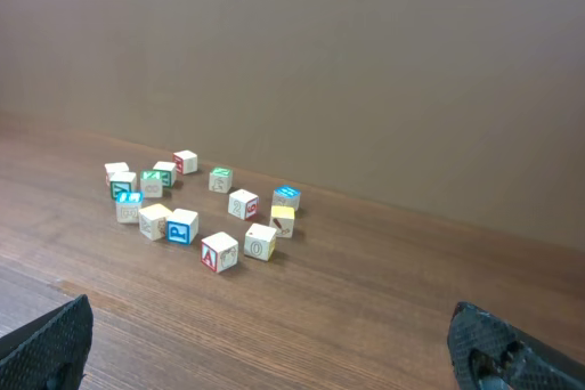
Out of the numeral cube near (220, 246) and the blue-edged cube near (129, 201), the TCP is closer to the numeral cube.
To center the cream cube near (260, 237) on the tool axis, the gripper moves 0.6 inches to the left and 6.3 inches down.
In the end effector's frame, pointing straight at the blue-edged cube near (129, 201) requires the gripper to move down.
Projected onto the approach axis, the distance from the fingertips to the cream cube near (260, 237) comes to 11.3 inches.
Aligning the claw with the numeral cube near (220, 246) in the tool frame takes 2.2 inches to the left and 6.1 inches down.
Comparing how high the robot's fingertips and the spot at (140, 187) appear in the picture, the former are lower.
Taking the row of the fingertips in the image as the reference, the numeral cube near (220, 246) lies above it.
